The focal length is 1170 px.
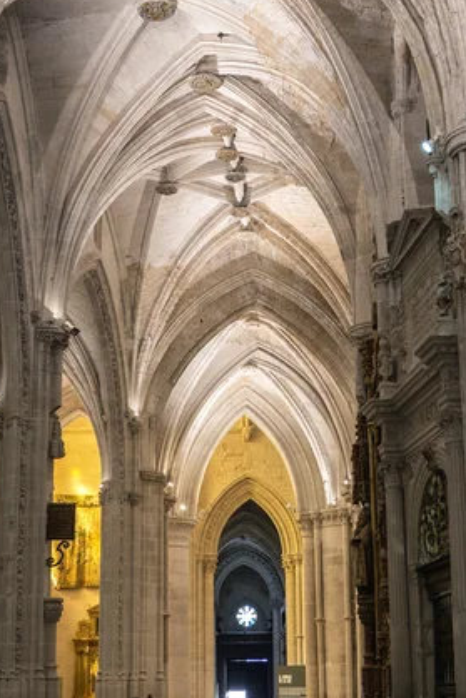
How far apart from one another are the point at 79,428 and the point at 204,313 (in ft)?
28.8

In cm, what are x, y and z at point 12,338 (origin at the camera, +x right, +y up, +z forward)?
(-327, 16, 1748)

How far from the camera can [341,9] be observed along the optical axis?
15242 millimetres

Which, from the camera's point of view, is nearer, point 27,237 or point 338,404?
point 27,237

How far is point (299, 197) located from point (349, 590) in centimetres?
1028

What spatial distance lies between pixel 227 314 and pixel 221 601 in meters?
30.0

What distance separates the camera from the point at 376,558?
15.3 metres

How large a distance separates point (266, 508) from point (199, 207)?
1783 centimetres

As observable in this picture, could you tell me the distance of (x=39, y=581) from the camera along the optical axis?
1672cm

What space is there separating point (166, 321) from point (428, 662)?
563 inches

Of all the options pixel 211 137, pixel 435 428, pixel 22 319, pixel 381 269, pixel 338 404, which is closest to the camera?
pixel 435 428

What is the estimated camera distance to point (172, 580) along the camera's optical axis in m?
32.8

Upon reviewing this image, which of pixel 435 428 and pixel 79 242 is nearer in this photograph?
pixel 435 428

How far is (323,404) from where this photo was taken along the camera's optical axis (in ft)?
103

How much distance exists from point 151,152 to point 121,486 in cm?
829

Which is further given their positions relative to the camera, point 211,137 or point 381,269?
point 211,137

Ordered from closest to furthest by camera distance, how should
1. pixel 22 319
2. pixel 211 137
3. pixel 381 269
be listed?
pixel 381 269
pixel 22 319
pixel 211 137

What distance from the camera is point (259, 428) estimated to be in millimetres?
37965

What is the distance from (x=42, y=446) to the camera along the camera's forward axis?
17.4 meters

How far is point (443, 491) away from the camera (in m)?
12.3

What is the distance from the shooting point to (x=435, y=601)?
13018mm

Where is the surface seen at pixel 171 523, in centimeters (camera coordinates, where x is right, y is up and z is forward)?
(-179, -506, 3391)

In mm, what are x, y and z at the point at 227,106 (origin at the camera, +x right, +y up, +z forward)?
(-83, 4046, 19710)
